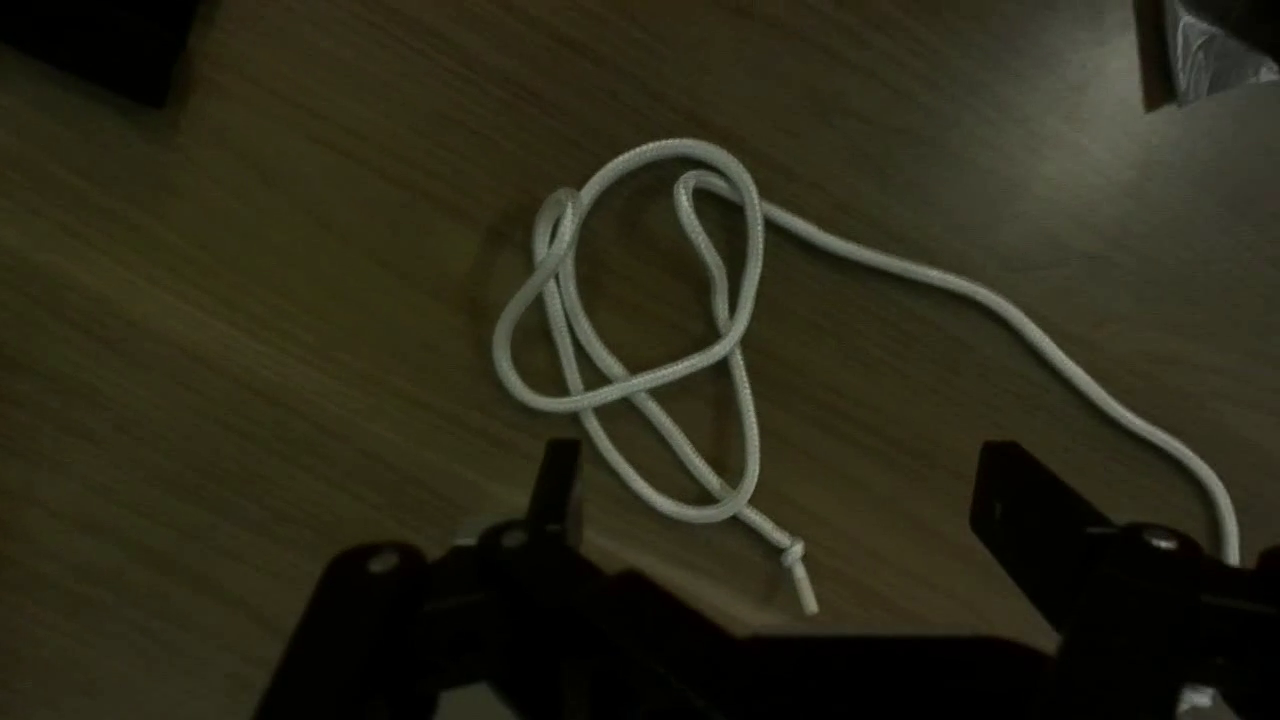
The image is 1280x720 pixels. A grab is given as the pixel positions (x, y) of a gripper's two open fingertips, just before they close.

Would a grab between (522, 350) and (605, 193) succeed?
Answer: No

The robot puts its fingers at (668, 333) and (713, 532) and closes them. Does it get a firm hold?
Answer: Yes

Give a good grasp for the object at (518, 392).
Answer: [[649, 309], [662, 443]]

